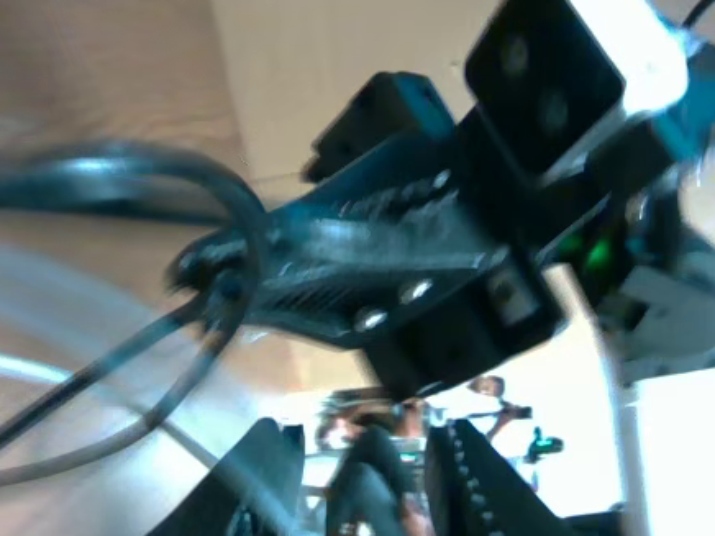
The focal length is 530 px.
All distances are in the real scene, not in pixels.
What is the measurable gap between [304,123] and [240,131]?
4.32 inches

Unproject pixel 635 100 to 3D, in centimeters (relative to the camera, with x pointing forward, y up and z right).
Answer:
(11.7, 3.8, 6.2)

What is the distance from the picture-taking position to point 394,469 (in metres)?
2.042

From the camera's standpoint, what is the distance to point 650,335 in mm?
228

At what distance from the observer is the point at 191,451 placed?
0.627 meters

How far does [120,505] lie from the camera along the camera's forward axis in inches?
19.65

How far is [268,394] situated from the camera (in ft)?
2.854

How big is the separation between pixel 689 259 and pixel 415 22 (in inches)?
27.44

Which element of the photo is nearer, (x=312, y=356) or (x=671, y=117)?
(x=671, y=117)

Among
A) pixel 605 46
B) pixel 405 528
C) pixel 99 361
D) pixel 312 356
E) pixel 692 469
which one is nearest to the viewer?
pixel 605 46

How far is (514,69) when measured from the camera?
140 millimetres

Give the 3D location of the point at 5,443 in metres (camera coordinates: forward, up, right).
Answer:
(0.391, -0.128, -0.256)

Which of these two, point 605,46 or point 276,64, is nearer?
point 605,46

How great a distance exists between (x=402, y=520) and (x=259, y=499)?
206.4 cm

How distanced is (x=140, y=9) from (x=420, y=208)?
63.7 centimetres

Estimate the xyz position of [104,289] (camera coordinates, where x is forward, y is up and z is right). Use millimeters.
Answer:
(515, -20, -244)

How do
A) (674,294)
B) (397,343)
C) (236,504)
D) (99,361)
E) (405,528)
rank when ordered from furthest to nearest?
(405,528) > (99,361) > (674,294) > (397,343) > (236,504)

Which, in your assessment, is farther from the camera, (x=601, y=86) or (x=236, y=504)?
(x=601, y=86)

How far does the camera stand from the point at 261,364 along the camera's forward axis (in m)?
0.855

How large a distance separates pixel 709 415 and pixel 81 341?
0.473 m

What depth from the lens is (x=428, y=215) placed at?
0.151 meters

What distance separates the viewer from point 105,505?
1.575 feet

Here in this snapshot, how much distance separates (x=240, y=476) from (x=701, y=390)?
25.3cm
